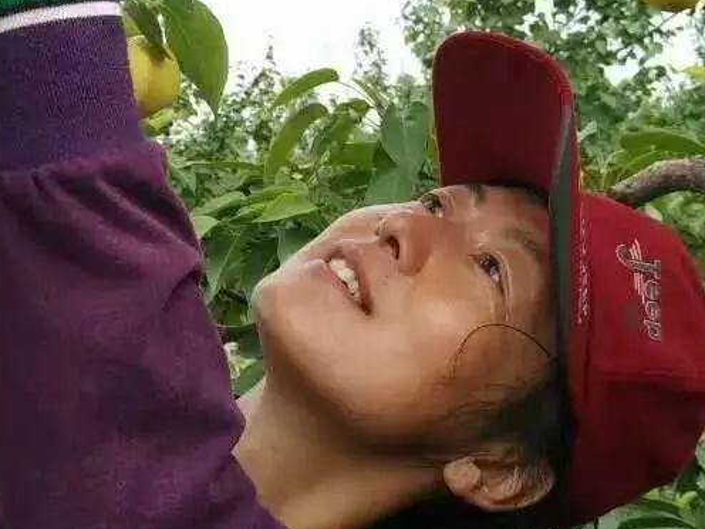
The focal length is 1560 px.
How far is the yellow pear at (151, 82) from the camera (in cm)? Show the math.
Endpoints: (139, 35), (155, 117)
Actual size ~ 7.8 cm
Size in pixels = sqrt((155 - 139)**2 + (117 - 35)**2) = 84 px
Depth = focal length * actual size / size in pixels = 1560 * 7.8 / 84 = 144.9 cm
